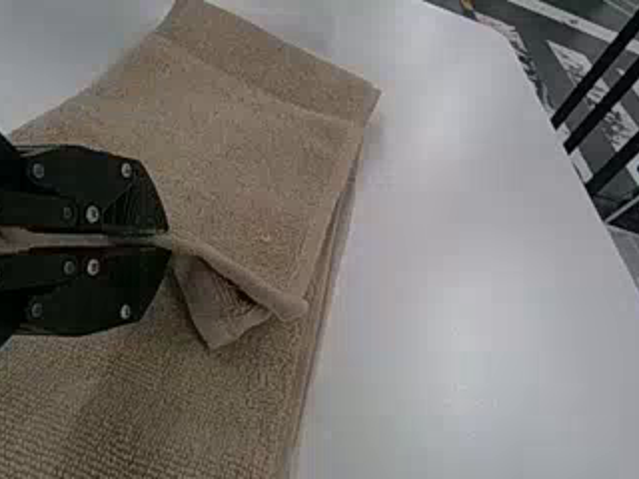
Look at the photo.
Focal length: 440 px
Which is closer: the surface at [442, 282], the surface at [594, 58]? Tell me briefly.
Looks like the surface at [442, 282].
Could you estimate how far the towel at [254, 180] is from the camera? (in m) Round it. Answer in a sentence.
The camera is 0.26 meters from the towel at [254, 180].
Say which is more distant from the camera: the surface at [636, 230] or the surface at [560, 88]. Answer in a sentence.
The surface at [560, 88] is the more distant one.
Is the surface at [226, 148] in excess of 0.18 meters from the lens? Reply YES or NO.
YES
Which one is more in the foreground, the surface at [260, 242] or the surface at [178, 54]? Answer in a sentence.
The surface at [260, 242] is nearer the lens.
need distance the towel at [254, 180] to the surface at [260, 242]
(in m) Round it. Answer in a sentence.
That's roughly 0.05 meters.
